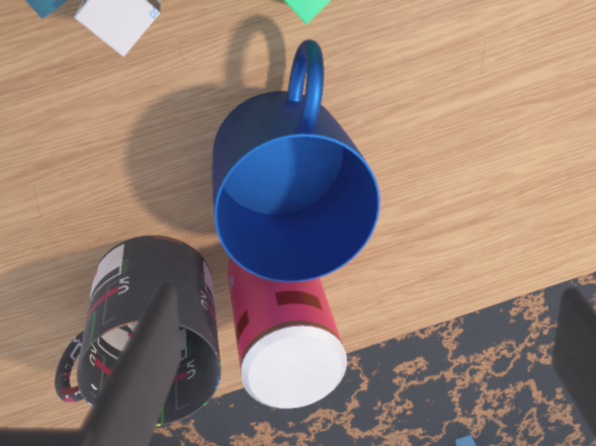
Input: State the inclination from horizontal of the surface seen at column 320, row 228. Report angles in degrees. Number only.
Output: 87
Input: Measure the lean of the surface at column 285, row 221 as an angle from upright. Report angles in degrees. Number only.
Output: 4
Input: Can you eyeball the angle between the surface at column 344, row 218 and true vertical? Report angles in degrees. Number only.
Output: 2
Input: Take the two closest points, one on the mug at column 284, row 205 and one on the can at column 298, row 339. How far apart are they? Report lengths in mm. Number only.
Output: 9
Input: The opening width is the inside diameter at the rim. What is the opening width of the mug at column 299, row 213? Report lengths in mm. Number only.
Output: 96
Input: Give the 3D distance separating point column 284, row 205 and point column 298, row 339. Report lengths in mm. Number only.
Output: 121
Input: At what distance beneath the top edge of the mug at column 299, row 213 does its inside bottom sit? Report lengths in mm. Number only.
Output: 81
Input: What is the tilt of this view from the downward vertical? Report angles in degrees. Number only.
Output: 31
